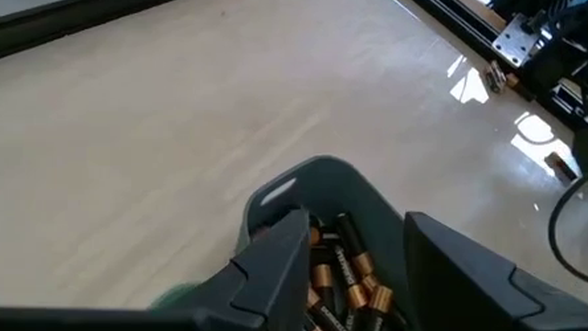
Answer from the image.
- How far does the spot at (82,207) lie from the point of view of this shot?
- 282 mm
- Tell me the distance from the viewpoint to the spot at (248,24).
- 451 mm
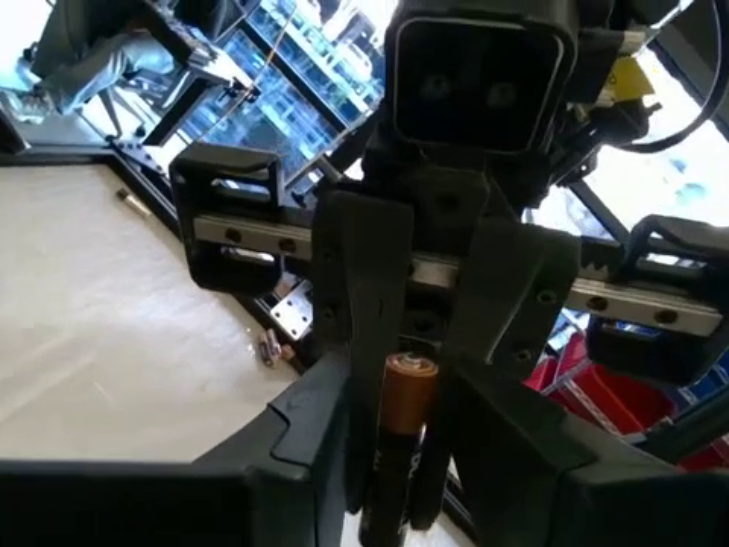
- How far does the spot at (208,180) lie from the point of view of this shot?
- 168 mm
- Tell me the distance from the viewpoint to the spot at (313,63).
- 3072 mm
